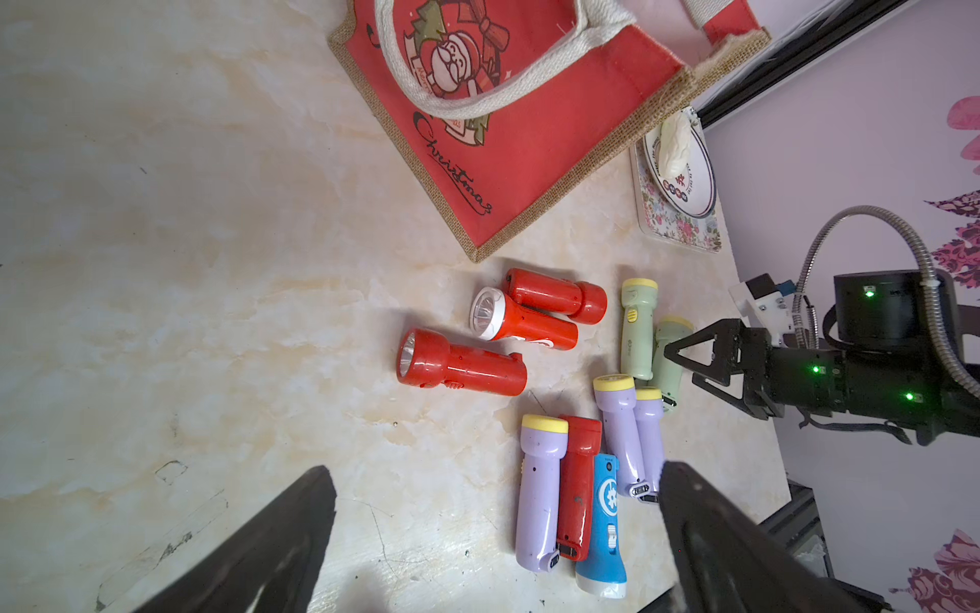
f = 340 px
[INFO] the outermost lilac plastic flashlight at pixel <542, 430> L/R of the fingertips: Right
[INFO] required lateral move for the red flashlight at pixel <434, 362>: Left
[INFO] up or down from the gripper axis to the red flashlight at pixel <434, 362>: Down
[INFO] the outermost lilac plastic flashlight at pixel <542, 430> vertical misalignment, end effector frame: 16.5 cm down
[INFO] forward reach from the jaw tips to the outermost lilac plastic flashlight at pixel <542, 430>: 17.1 cm
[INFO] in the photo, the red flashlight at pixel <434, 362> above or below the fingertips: Above
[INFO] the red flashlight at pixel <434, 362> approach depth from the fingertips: 16.2 cm
